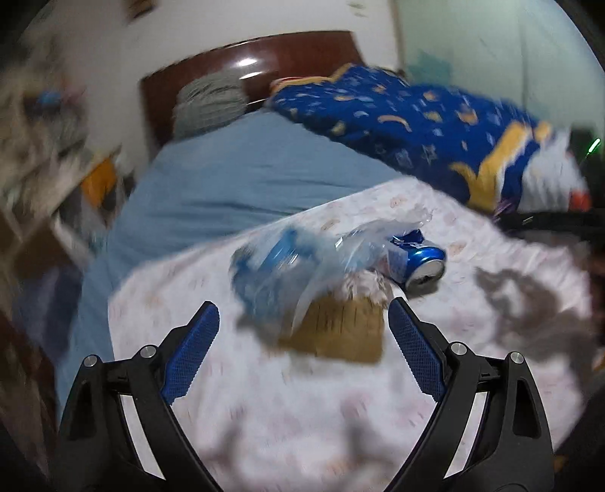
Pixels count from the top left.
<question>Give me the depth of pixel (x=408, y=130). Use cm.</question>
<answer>About 45.2 cm.</answer>
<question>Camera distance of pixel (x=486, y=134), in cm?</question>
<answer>About 34.4 cm.</answer>
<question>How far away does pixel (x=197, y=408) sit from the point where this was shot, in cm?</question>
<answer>About 17.1 cm.</answer>
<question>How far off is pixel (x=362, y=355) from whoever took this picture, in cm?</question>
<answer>About 19.9 cm.</answer>
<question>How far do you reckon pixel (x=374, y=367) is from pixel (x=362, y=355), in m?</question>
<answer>About 0.018 m.</answer>
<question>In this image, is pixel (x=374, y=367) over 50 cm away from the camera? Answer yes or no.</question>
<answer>No.</answer>
